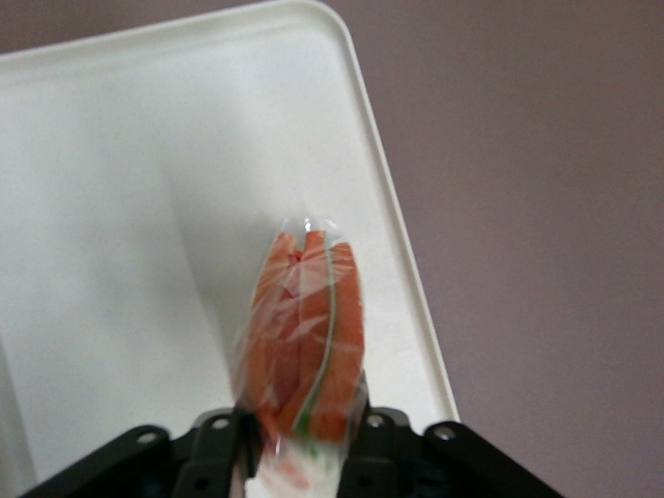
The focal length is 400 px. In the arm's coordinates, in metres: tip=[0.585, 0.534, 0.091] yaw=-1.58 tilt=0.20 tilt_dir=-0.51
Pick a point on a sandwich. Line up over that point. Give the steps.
Sandwich: pixel (307, 332)
Going straight down, the gripper lands at: (311, 386)
Error right in the picture ≈ -0.002 m
Error up in the picture ≈ 0.024 m
Picture right, in the arm's axes = (cos(yaw), sin(yaw)) = (cos(-1.58), sin(-1.58)) = (-0.009, -1.000)
Picture up, in the arm's axes = (-sin(yaw), cos(yaw)) = (1.000, -0.009)
Move = error right * picture right + error up * picture up = -0.002 * (-0.009, -1.000) + 0.024 * (1.000, -0.009) = (0.024, 0.002) m
Goal = tip + move = (0.585, 0.534) + (0.024, 0.002) = (0.609, 0.536) m
Length of the move = sqrt(0.024^2 + 0.002^2) = 0.024 m
Lined up already (within 0.02 m)? 0.024 >= 0.02, so no
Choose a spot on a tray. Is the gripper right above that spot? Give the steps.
Tray: pixel (125, 208)
Going straight down, the gripper lands at: (311, 386)
Error right in the picture ≈ -0.110 m
Error up in the picture ≈ 0.086 m
Picture right, in the arm's axes = (cos(yaw), sin(yaw)) = (cos(-1.58), sin(-1.58)) = (-0.009, -1.000)
Picture up, in the arm's axes = (-sin(yaw), cos(yaw)) = (1.000, -0.009)
Move = error right * picture right + error up * picture up = -0.110 * (-0.009, -1.000) + 0.086 * (1.000, -0.009) = (0.087, 0.109) m
Goal = tip + move = (0.585, 0.534) + (0.087, 0.109) = (0.672, 0.643) m
Length of the move = sqrt(0.087^2 + 0.109^2) = 0.139 m
Lined up (within 0.02 m)? 0.139 >= 0.02, so no
